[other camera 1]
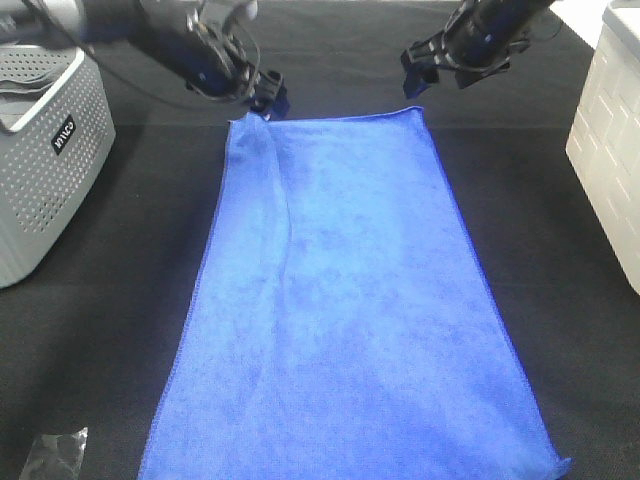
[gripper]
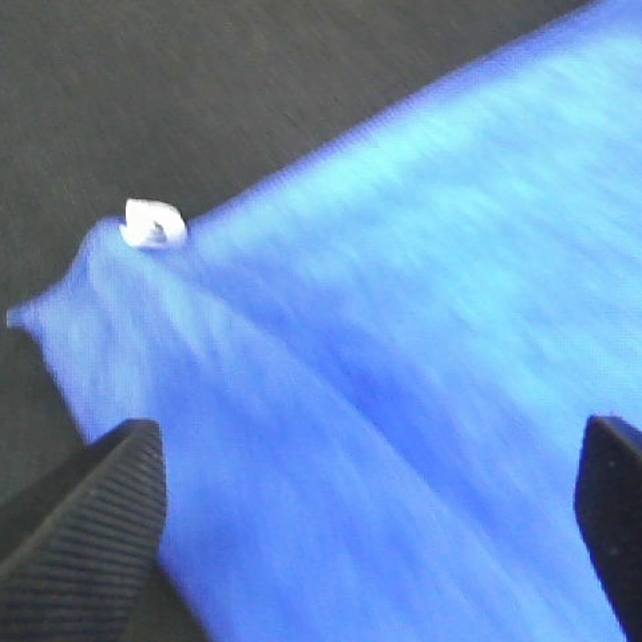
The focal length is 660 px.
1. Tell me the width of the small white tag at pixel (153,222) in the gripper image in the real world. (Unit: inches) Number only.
0.9
